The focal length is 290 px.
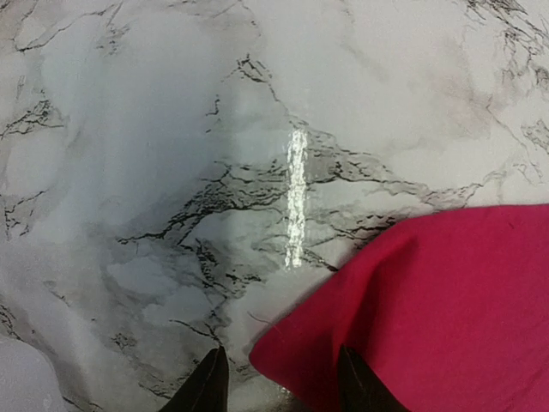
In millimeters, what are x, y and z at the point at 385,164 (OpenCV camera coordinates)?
(41, -19, 107)

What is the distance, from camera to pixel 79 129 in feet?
0.298

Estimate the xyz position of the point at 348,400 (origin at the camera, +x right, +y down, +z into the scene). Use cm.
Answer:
(2.1, 5.9, 7.6)

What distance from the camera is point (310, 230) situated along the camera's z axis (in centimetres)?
10.5

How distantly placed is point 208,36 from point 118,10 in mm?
45

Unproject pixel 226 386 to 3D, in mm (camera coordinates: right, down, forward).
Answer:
(-19, 64, 91)

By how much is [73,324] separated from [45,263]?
0.028 metres

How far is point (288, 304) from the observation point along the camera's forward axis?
10.6 centimetres

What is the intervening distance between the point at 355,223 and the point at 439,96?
71 millimetres

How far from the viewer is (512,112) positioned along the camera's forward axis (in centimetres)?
11.7

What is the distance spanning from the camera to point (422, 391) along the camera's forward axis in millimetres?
114

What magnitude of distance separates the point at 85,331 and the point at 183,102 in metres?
0.101

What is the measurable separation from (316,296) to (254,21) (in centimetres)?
11.0

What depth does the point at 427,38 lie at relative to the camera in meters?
0.107

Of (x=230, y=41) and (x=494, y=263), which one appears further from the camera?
(x=494, y=263)

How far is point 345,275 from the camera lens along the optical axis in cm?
10.6

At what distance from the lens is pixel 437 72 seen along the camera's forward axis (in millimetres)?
109

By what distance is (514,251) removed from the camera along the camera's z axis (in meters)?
0.119

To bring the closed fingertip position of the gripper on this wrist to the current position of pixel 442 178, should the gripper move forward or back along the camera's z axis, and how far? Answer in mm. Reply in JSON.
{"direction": "forward", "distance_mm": 19}

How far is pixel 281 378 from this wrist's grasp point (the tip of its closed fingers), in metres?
0.020

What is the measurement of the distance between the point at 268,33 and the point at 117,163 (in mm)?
76

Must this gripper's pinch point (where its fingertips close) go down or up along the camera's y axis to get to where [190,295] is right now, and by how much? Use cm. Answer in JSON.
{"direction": "up", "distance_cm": 2.2}

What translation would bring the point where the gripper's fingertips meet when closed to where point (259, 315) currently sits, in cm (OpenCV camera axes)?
(-0.9, -1.4, 1.2)

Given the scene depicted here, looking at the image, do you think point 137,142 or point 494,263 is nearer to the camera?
point 137,142
